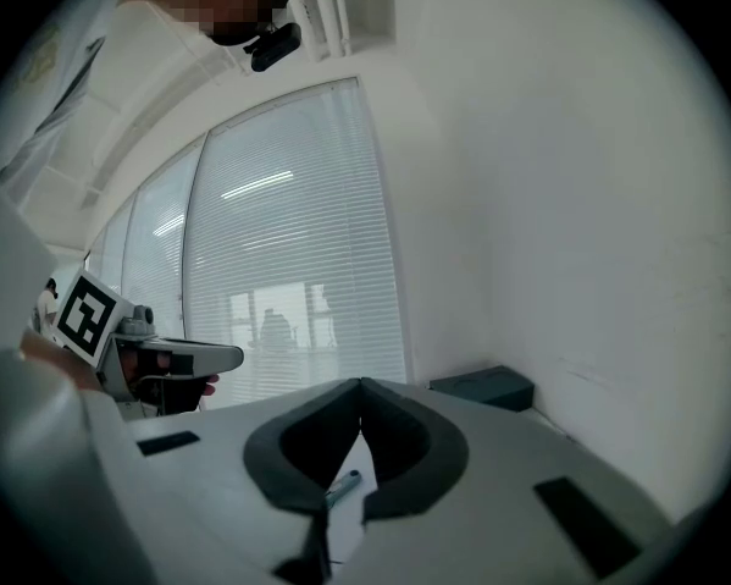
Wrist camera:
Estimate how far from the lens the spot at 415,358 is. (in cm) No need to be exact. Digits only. 58
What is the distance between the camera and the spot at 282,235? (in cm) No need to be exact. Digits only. 69
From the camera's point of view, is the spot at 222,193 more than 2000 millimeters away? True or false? false
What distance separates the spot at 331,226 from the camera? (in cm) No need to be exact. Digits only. 67
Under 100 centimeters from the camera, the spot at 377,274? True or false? true
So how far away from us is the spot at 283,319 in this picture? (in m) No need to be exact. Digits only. 0.67
